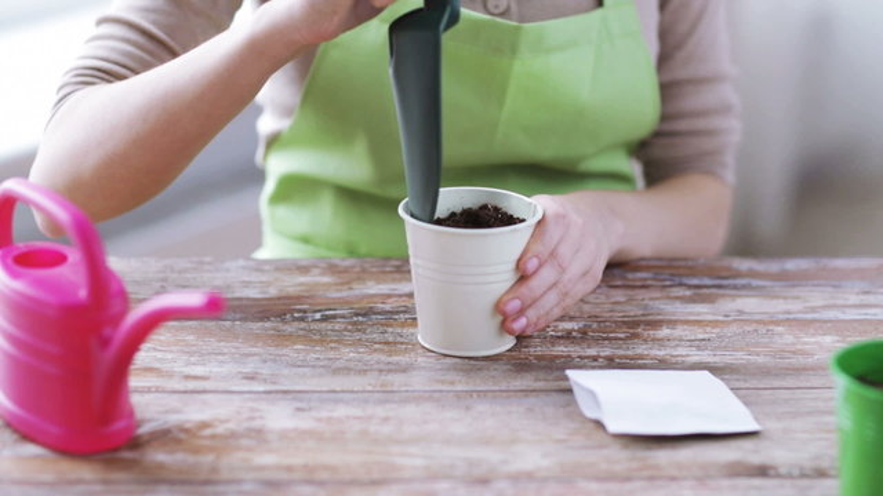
length estimate for the white paper seed packet at (660, 403): 12 centimetres.
depth to the white paper seed packet at (660, 403): 104 centimetres.
